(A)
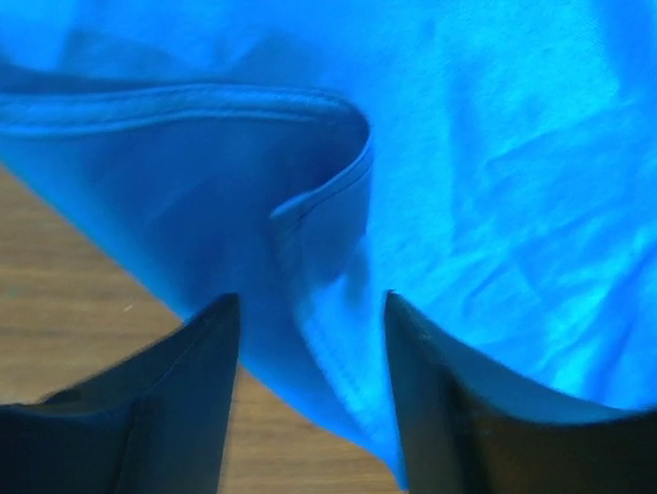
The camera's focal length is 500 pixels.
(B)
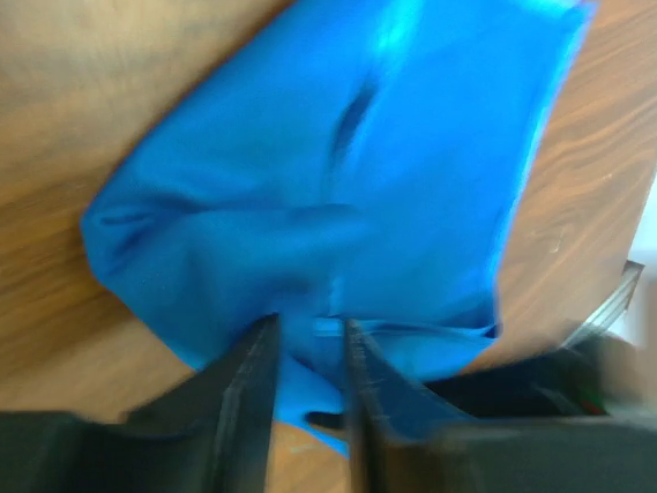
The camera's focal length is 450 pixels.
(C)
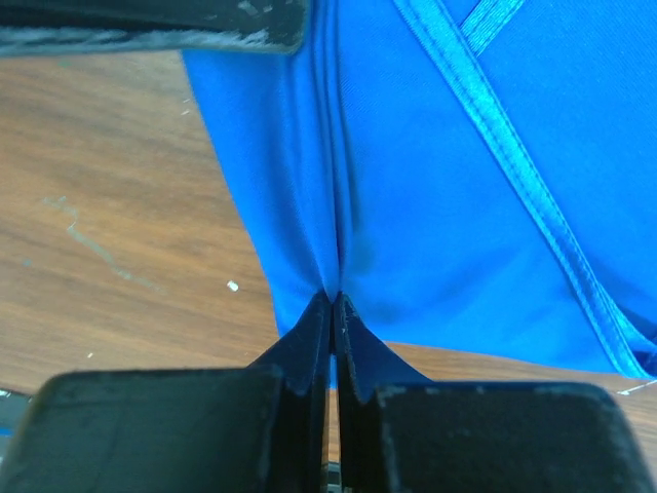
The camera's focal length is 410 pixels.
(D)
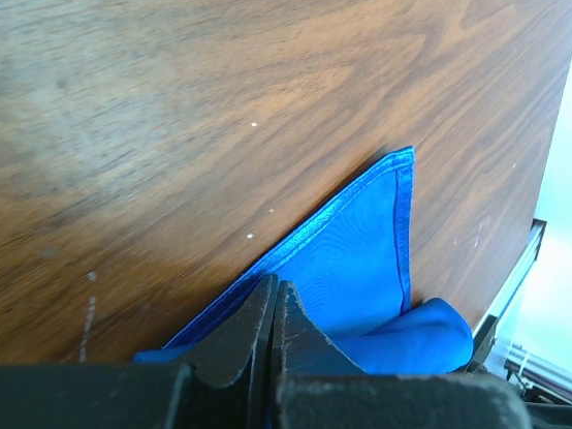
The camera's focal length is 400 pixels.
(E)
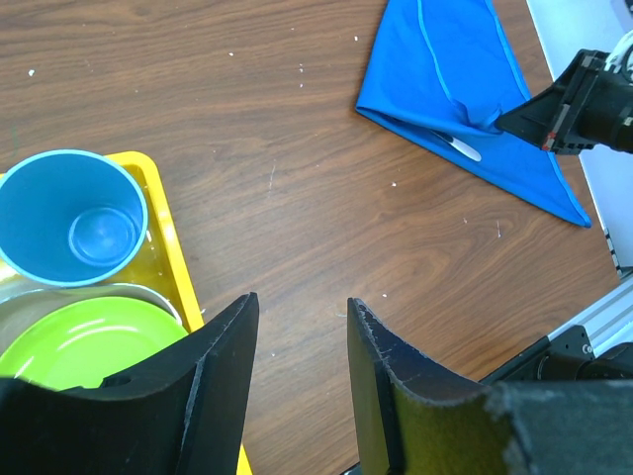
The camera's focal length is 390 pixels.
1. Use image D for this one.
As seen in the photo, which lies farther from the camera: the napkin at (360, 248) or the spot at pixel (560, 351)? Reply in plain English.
Of the napkin at (360, 248) and the spot at pixel (560, 351), the one sitting further away is the spot at pixel (560, 351).
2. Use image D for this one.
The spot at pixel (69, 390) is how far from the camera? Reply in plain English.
From where the picture was taken, the spot at pixel (69, 390) is about 3.2 centimeters away.
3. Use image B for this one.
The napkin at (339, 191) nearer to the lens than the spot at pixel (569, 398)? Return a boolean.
false
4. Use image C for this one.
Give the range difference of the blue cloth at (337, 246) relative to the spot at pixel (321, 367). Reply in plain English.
The additional distance from the camera to the blue cloth at (337, 246), beyond the spot at pixel (321, 367), is 6.2 centimeters.
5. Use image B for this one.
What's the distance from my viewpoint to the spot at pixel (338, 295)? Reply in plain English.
The camera's distance to the spot at pixel (338, 295) comes out to 21.0 centimeters.
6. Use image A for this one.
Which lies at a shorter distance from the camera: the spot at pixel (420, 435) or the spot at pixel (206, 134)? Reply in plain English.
Comparing the spot at pixel (420, 435) with the spot at pixel (206, 134), the nearer to the camera is the spot at pixel (420, 435).
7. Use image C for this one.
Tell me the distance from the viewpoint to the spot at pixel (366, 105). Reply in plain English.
From where the picture was taken, the spot at pixel (366, 105) is about 11.6 centimeters away.
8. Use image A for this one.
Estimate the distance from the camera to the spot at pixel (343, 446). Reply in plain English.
The distance between the lens and the spot at pixel (343, 446) is 24.0 centimeters.
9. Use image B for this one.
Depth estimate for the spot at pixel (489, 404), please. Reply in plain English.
From the look of it, the spot at pixel (489, 404) is 15.9 centimeters from the camera.
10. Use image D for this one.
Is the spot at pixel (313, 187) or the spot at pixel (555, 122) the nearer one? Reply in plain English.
Between the spot at pixel (313, 187) and the spot at pixel (555, 122), the one closer to the camera is the spot at pixel (313, 187).
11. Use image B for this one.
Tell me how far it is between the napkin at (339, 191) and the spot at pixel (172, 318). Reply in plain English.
Straight-line distance, the napkin at (339, 191) to the spot at pixel (172, 318): 8.2 centimeters.
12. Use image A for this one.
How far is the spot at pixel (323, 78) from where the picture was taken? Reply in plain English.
The camera is separated from the spot at pixel (323, 78) by 12.9 centimeters.
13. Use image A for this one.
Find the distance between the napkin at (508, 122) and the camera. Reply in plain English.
The estimated depth of the napkin at (508, 122) from the camera is 14.5 centimeters.
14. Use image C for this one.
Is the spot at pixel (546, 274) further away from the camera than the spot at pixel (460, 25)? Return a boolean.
true
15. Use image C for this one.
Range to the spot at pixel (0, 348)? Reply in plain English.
The estimated depth of the spot at pixel (0, 348) from the camera is 22.5 centimeters.
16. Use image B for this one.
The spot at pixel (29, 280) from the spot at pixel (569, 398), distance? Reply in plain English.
Taking depth into account, the spot at pixel (29, 280) and the spot at pixel (569, 398) are 16.4 centimeters apart.
